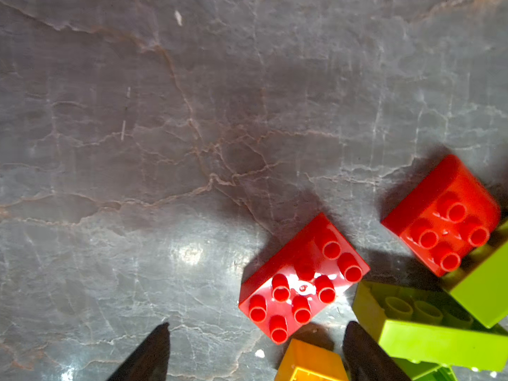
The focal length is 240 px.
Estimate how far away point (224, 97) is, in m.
0.120
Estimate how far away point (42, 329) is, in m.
0.154
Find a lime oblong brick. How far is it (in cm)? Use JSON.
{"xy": [453, 342], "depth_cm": 11.3}
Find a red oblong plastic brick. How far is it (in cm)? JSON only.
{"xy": [444, 220], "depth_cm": 11.3}
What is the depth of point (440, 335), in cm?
11.3
